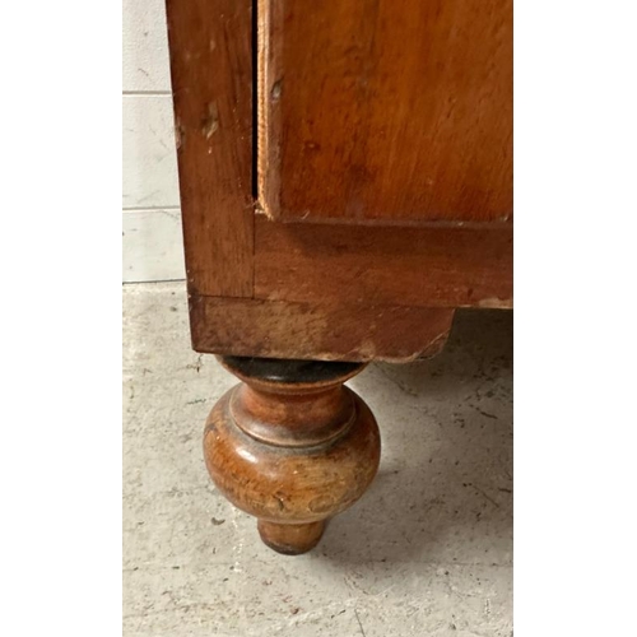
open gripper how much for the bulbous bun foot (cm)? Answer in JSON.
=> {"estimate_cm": 10.5}
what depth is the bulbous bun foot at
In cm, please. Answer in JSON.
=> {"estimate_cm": 75.0}
